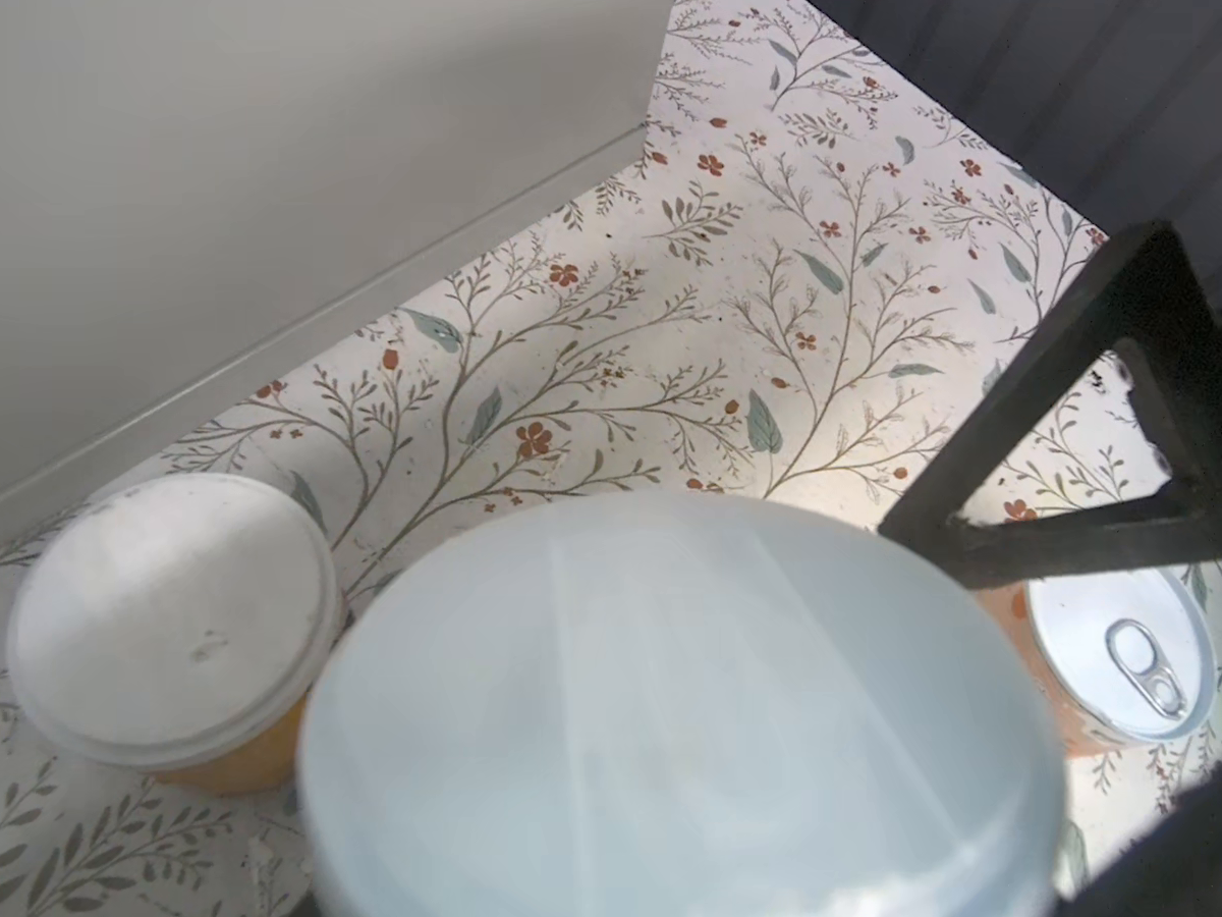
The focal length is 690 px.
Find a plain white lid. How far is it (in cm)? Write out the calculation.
Pixel: (172, 627)
Edge pixels: (99, 504), (247, 739)
Size in the image = sqrt((247 - 99)^2 + (739 - 504)^2) = 278 px
Physical size: about 6.5 cm
Depth = focal length * physical size / size in the image = 690 * 6.5 / 278 = 16.1 cm
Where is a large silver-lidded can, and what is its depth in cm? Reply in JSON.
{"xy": [1109, 636], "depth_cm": 24.1}
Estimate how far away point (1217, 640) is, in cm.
33.3
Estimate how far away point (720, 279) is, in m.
0.364
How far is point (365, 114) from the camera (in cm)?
22.6
